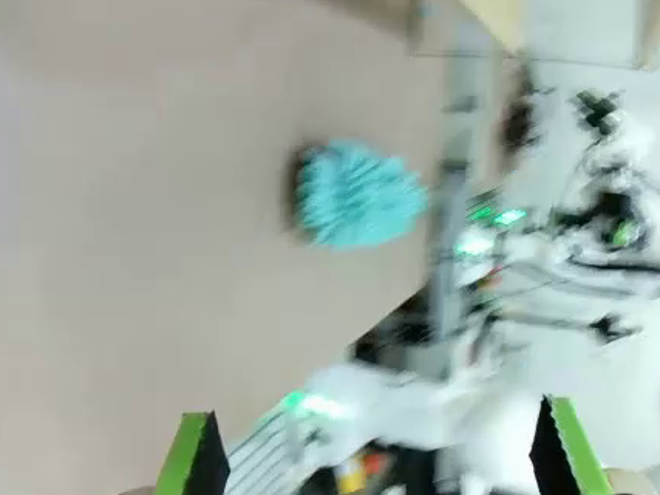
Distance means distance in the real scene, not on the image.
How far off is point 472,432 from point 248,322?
458 millimetres

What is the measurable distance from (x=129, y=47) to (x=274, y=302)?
29.2 centimetres

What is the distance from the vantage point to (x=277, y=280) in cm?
55.1

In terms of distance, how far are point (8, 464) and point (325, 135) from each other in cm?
44.4

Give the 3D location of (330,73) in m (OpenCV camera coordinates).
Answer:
(-0.002, -0.186, 0.582)

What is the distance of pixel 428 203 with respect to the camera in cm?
98.2

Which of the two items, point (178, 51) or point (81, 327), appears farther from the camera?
point (178, 51)

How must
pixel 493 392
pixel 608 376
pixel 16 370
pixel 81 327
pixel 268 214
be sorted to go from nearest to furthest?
1. pixel 16 370
2. pixel 81 327
3. pixel 268 214
4. pixel 493 392
5. pixel 608 376

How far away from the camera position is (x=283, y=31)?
493 millimetres

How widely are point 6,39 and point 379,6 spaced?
0.511m

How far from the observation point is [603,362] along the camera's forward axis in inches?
88.52

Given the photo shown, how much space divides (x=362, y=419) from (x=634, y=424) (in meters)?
1.948

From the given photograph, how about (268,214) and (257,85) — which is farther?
(268,214)

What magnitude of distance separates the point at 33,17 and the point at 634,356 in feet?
8.243

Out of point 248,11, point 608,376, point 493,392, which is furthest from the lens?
point 608,376

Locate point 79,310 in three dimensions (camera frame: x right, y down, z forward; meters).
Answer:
(-0.159, 0.038, 0.331)

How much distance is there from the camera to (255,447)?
2.674 feet

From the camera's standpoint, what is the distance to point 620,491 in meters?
0.092

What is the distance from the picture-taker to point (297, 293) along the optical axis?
589mm

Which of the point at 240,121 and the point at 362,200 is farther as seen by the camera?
the point at 362,200

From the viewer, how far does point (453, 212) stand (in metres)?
1.062

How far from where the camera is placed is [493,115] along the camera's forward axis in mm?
1809

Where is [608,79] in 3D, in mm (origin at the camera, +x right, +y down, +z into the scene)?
(1219, -765, 2208)
